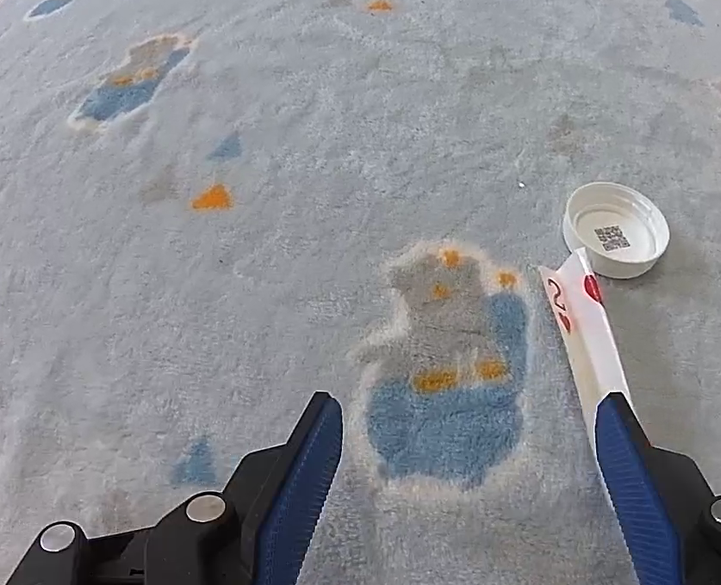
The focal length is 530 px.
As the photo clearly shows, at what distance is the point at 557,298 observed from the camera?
160 mm

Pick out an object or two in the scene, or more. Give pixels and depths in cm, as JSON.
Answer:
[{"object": "blanket-covered table", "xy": [294, 112], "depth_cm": 22.5}]

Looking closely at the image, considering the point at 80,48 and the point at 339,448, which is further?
the point at 80,48

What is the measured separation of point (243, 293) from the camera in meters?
0.173

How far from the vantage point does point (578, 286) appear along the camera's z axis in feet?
0.498

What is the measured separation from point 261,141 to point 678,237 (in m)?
0.174

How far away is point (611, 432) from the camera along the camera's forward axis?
0.102 meters

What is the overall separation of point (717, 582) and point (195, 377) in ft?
0.471

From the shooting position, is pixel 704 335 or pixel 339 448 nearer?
pixel 339 448

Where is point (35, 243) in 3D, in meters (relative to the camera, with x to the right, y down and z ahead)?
(-0.137, -0.019, 0.190)

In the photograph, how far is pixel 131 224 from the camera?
0.192 m

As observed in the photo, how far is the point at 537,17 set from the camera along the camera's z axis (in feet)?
0.906

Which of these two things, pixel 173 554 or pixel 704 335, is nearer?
pixel 173 554

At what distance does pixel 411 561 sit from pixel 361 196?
0.415 feet

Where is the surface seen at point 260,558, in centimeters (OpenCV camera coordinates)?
(-1.7, 4.0, 7.3)

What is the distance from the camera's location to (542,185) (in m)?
0.196

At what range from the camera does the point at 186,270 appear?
17.9 cm

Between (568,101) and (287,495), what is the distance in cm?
21.9
